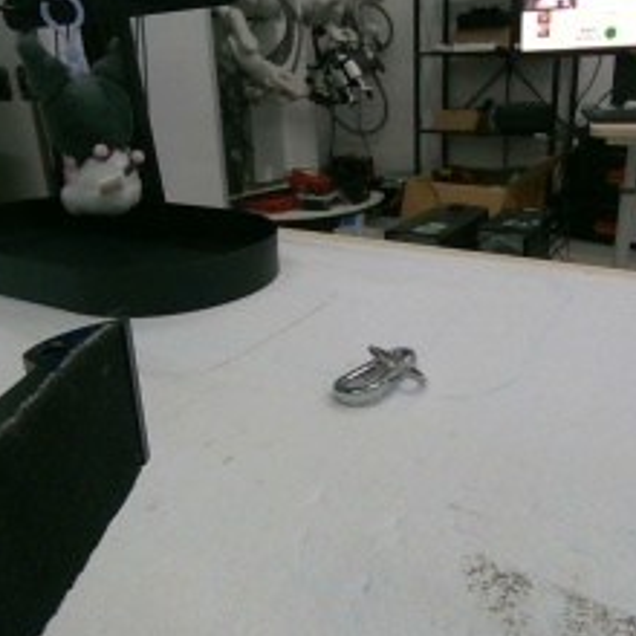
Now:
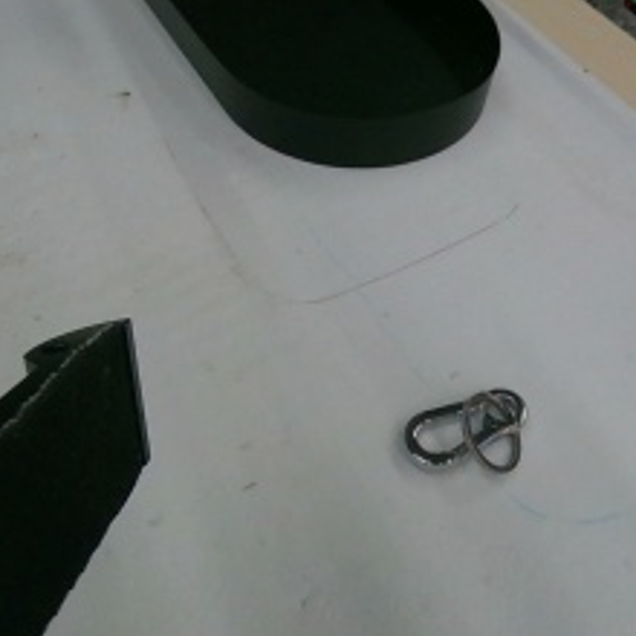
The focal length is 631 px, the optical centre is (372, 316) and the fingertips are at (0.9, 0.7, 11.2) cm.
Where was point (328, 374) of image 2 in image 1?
[252, 391]
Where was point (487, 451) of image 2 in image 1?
[400, 384]
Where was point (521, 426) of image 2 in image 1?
[414, 363]
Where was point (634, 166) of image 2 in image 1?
[399, 263]
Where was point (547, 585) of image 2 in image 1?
[495, 422]
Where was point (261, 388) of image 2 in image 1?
[201, 414]
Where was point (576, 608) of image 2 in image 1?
[524, 424]
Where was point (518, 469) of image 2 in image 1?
[429, 384]
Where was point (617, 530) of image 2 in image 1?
[517, 385]
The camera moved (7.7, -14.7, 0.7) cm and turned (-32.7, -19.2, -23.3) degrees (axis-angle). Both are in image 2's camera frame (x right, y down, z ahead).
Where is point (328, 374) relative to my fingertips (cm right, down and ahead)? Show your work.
Same point in image 1: (252, 391)
Lens distortion: small
Corrected for the turn = (252, 391) rotated by (32.7, 19.2, 23.3) degrees = (523, 2)
Disparity in y = 2 - 374 = -372 px
Pixels from centre = 2 - 316 = -314 px
Depth = (focal length × move down - pixels from centre × move ahead) / disparity = (631 × (-14.7) - (-314) × 0.7) / (-372) = (-9275.7 - (-219.8)) / (-372) = -9055.9 / (-372) = 24.3 cm
Right of the camera = (x - centre x) × depth / focal length = (328 - 372) × 24.3 / 631 = -1.7 cm
Down from the camera = (y - centre y) × depth / focal length = (374 - 316) × 24.3 / 631 = 2.2 cm
Offset = (right, down, depth) - fingertips = (-1.7, 2.2, 24.3) - (0.9, 0.7, 11.2) = (-2.6, 1.5, 13.1) cm
Between the fingers? no
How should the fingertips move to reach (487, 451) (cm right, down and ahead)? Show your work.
Same point in image 1: (400, 384)
Lens distortion: small
Corrected for the turn = (400, 384) rotated by (32.7, 19.2, 23.3) degrees = (686, 57)
Disparity in y = 57 - 451 = -394 px
Pixels from centre = 57 - 316 = -259 px
Depth = (focal length × move down - pixels from centre × move ahead) / disparity = (631 × (-14.7) - (-259) × 0.7) / (-394) = (-9275.7 - (-181.3)) / (-394) = -9094.4 / (-394) = 23.1 cm
Right of the camera = (x - centre x) × depth / focal length = (487 - 372) × 23.1 / 631 = 4.2 cm
Down from the camera = (y - centre y) × depth / focal length = (451 - 316) × 23.1 / 631 = 4.9 cm
Offset = (right, down, depth) - fingertips = (4.2, 4.9, 23.1) - (0.9, 0.7, 11.2) = (3.3, 4.2, 11.9) cm
Between the fingers? no
